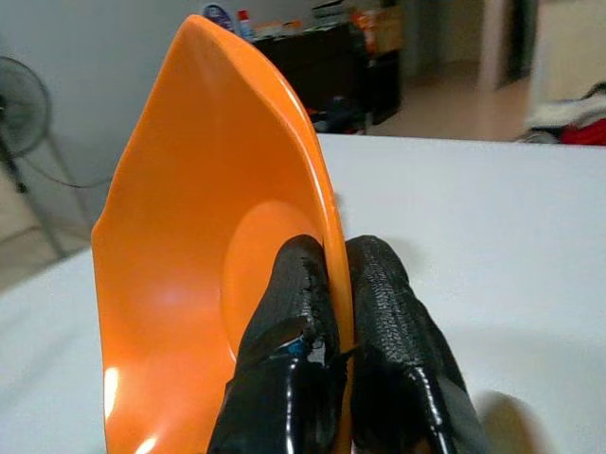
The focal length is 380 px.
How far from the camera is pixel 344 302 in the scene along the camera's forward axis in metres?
0.072

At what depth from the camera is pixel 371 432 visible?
0.064m

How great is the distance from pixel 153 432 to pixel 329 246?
0.525 feet

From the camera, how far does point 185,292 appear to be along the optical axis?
0.634ft

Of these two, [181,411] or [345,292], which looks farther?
[181,411]

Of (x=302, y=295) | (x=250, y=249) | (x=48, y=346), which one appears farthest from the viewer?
(x=48, y=346)

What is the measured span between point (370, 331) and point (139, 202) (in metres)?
0.148

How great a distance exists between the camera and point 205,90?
125mm

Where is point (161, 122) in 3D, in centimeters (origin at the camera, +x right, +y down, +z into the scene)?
(-5.5, -3.9, 14.8)

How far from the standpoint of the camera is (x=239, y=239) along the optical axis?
172mm

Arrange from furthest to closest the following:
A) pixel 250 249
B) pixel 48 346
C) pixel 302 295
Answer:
pixel 48 346, pixel 250 249, pixel 302 295

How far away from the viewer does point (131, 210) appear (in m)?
0.183

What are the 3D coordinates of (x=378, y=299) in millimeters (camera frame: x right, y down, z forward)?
(13, 13, 68)

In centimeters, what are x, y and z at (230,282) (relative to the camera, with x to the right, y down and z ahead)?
(-3.4, 2.7, 18.0)

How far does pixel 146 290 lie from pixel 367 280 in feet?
0.513

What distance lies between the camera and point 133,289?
197 mm

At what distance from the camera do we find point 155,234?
0.188 m

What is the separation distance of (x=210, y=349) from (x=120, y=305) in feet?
0.175

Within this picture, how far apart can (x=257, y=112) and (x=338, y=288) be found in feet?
0.201

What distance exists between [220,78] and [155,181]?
0.073 metres

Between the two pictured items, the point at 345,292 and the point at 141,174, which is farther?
the point at 141,174

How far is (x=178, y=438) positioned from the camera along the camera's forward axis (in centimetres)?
17.7

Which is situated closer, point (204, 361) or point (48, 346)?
point (204, 361)
